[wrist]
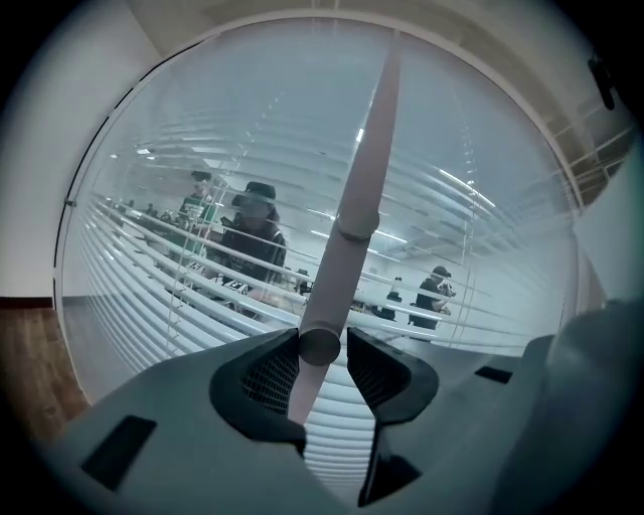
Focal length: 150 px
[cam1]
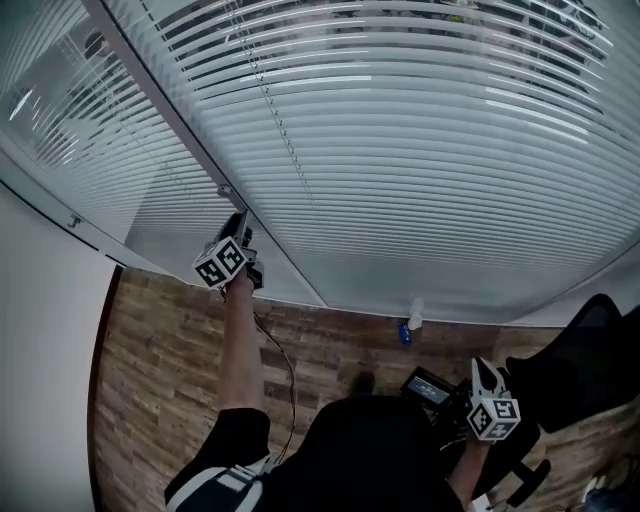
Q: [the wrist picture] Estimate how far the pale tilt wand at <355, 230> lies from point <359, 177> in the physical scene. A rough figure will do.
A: 43 mm
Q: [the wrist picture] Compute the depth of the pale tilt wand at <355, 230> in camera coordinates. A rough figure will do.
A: 103 mm
